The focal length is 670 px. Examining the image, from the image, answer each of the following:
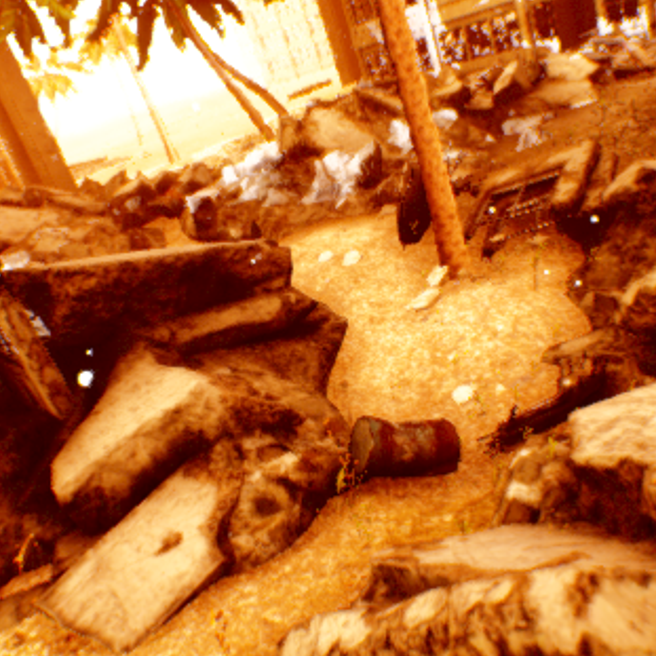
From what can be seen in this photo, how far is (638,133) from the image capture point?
14359mm

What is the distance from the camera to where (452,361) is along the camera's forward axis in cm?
773

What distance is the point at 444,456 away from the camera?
6261mm

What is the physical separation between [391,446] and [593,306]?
364cm

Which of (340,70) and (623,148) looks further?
(340,70)

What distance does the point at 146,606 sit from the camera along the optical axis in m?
4.95

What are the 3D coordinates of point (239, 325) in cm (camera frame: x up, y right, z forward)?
(2, -109, 826)

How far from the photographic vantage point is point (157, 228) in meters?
17.3

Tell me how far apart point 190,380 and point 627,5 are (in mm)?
35388

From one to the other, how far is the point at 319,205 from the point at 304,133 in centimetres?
296

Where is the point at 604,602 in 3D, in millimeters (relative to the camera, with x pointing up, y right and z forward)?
(-1182, 1189, 2916)

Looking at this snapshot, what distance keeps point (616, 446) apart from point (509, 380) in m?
3.13

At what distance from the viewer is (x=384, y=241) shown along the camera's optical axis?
11448 millimetres

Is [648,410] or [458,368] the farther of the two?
[458,368]

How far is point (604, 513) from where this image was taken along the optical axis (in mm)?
4466

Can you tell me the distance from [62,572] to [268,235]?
983cm

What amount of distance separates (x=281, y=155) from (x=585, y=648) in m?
13.6

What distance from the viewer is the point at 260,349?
830 centimetres

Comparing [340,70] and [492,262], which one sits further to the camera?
[340,70]

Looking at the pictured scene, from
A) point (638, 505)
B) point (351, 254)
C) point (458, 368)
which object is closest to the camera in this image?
point (638, 505)

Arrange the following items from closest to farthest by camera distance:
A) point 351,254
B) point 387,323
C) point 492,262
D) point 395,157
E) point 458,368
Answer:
point 458,368, point 387,323, point 492,262, point 351,254, point 395,157

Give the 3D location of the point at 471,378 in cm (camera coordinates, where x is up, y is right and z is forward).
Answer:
(-58, 164, 773)

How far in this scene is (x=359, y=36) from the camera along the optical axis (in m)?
35.0
